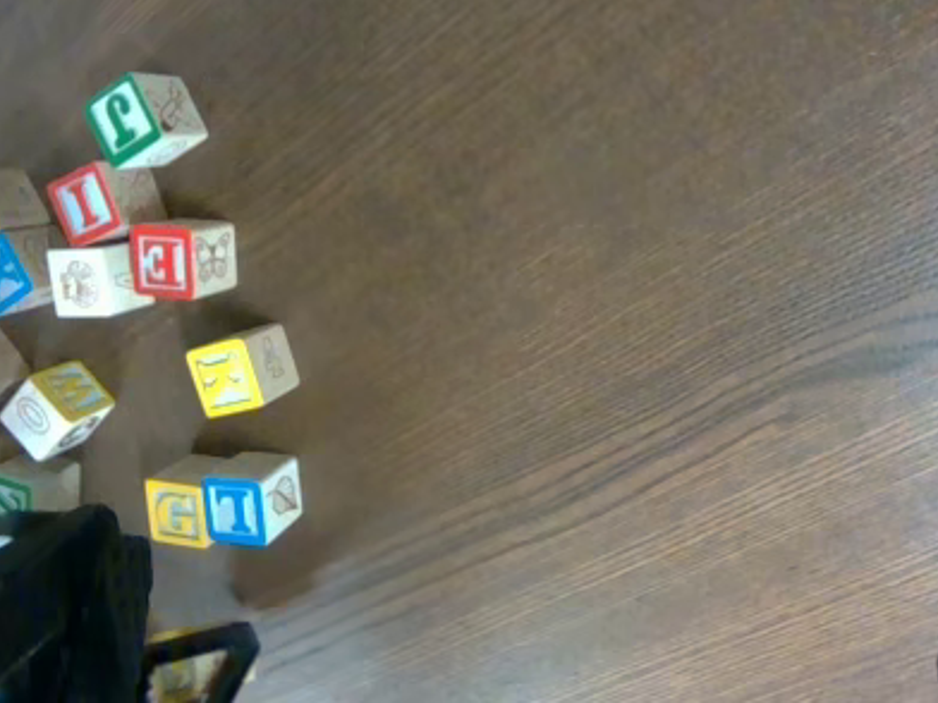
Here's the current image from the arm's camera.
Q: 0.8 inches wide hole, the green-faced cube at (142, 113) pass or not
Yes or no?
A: no
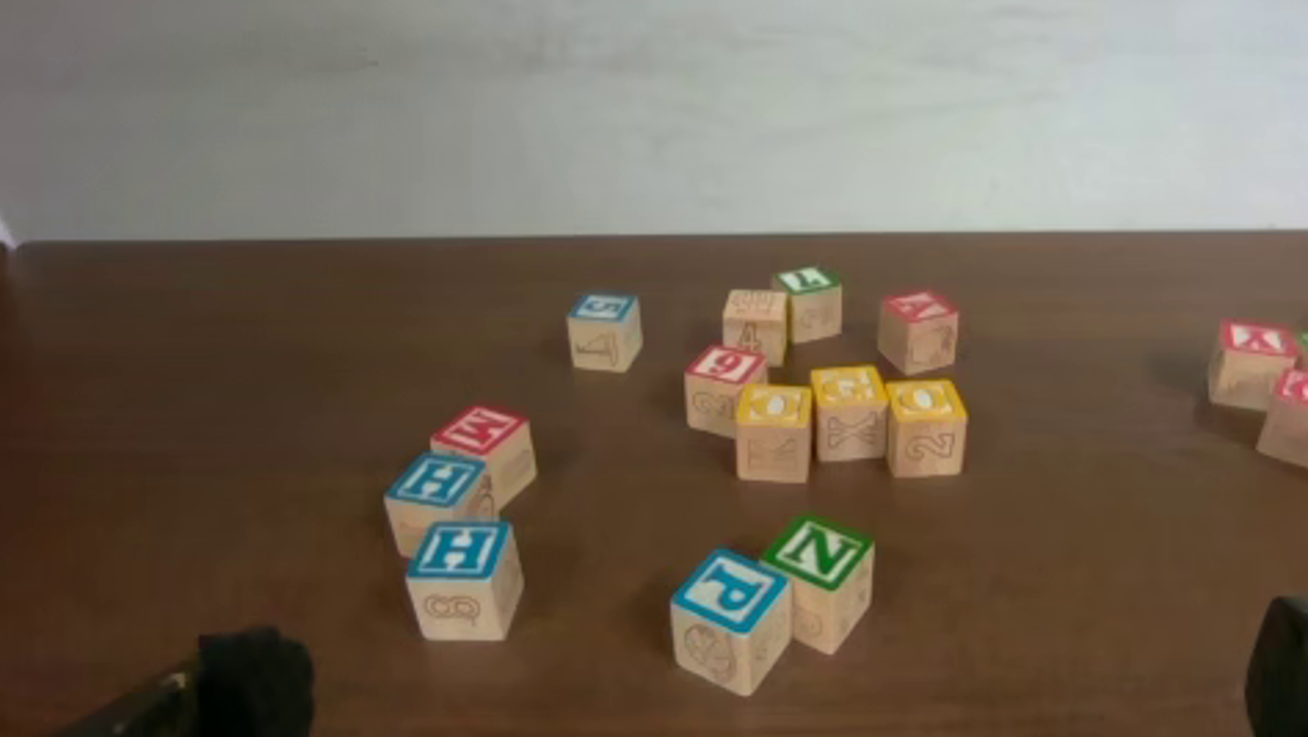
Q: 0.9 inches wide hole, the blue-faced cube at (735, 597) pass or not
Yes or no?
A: no
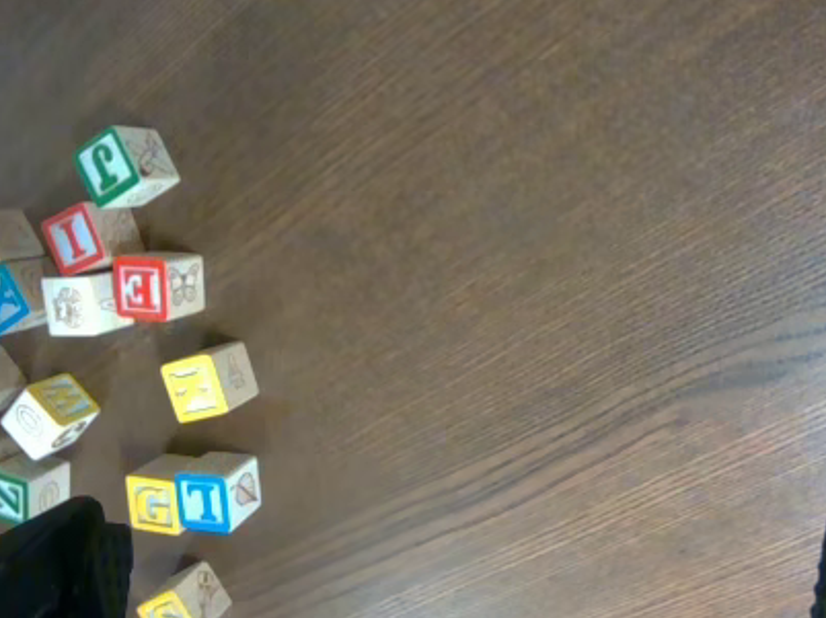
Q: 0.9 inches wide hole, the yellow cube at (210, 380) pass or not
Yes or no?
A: no
